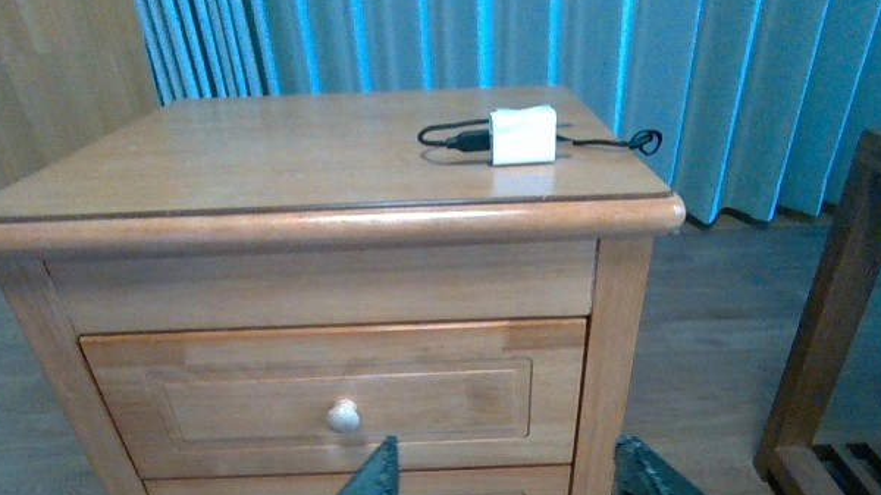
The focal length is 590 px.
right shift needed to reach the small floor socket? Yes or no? yes
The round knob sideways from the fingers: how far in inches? 3.7 inches to the left
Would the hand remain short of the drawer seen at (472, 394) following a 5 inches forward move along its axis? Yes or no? yes
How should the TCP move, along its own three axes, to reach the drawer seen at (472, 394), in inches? 0.3 inches to the right, 8.2 inches down, 11.4 inches forward
